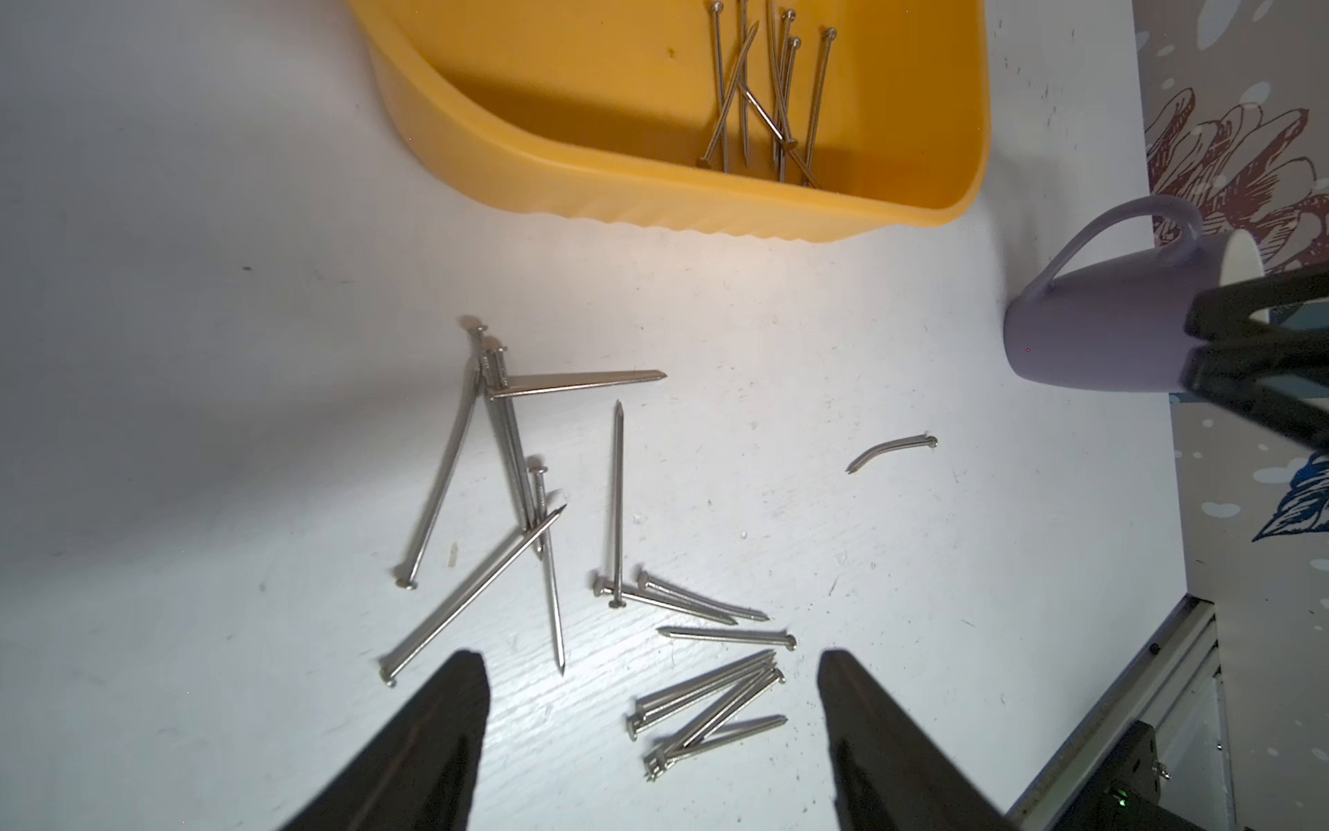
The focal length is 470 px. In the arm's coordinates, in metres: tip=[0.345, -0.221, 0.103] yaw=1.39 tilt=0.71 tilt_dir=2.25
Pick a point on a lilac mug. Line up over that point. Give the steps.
Lilac mug: pixel (1102, 330)
Where the gripper would land: (542, 564)
Offset right in the picture ≈ 0.315 m
Offset up in the picture ≈ 0.098 m
Picture right, in the arm's axes = (cos(yaw), sin(yaw)) = (cos(1.39), sin(1.39)) = (0.180, 0.984)
Picture up, in the arm's axes = (-sin(yaw), cos(yaw)) = (-0.984, 0.180)
Move = offset right × picture right + offset up × picture up = 0.315 × (0.180, 0.984) + 0.098 × (-0.984, 0.180) = (-0.040, 0.328) m
Goal = tip + move = (0.345, -0.221) + (-0.040, 0.328) = (0.305, 0.107) m
Length of the move = √((-0.040)² + 0.328²) = 0.330 m
Lined up before moving (within 0.02 m)? 0.330 ≥ 0.02, so no
